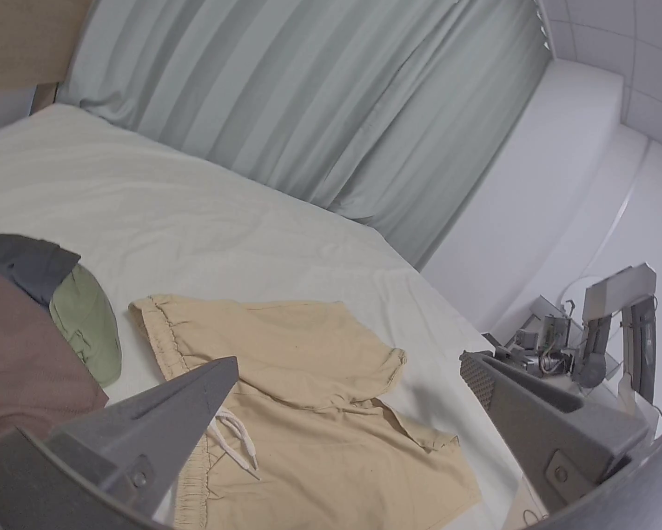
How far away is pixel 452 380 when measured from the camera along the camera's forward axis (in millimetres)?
580

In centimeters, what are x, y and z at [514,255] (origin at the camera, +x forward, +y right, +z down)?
(184.1, 166.7, -5.0)

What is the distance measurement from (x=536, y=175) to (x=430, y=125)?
4.123 feet

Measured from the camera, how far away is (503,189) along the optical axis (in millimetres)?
1810

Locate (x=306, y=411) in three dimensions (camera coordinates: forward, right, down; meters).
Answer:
(0.306, -0.035, 0.201)

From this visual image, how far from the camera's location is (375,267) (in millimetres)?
1043

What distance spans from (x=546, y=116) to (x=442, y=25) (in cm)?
154.3

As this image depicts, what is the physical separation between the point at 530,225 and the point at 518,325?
0.952 meters

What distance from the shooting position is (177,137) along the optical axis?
870mm

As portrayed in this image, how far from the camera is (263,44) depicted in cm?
75.7

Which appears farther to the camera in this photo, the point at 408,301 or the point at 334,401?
the point at 408,301

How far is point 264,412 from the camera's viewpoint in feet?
0.888

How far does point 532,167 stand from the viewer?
1.647 m

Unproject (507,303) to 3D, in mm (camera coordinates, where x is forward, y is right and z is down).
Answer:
(1926, 1646, 395)

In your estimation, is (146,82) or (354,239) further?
(354,239)

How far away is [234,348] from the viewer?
0.305 metres

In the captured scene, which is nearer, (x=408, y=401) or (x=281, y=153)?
(x=408, y=401)

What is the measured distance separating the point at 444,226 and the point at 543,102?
164.9 centimetres

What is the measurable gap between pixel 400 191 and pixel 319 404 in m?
1.576

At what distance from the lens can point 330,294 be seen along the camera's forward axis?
0.651 m

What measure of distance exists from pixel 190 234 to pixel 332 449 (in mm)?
499

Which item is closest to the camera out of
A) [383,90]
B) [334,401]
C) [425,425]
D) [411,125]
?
[334,401]

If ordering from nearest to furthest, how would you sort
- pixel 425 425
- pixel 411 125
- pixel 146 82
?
pixel 425 425 < pixel 146 82 < pixel 411 125
